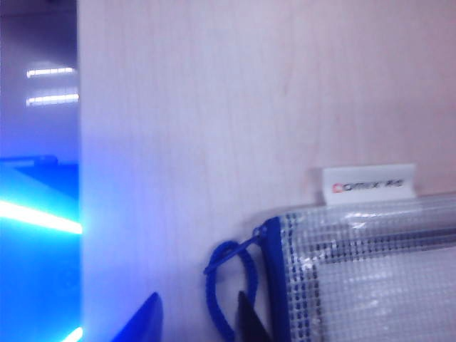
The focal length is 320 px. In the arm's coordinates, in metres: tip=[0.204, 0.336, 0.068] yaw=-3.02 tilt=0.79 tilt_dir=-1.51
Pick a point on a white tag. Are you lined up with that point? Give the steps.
White tag: pixel (353, 184)
Where the gripper would land if lowered vertically: (205, 282)
Error right in the picture ≈ 0.065 m
Error up in the picture ≈ 0.043 m
Picture right, in the arm's axes = (cos(yaw), sin(yaw)) = (cos(-3.02), sin(-3.02)) = (-0.993, -0.121)
Picture up, in the arm's axes = (-sin(yaw), cos(yaw)) = (0.121, -0.993)
Move = error right * picture right + error up * picture up = 0.065 * (-0.993, -0.121) + 0.043 * (0.121, -0.993) = (-0.059, -0.051) m
New position = tip + move = (0.204, 0.336) + (-0.059, -0.051) = (0.145, 0.285) m
Distance to move = sqrt((-0.059)^2 + (-0.051)^2) = 0.078 m
Lined up (within 0.02 m)? 0.078 >= 0.02, so no
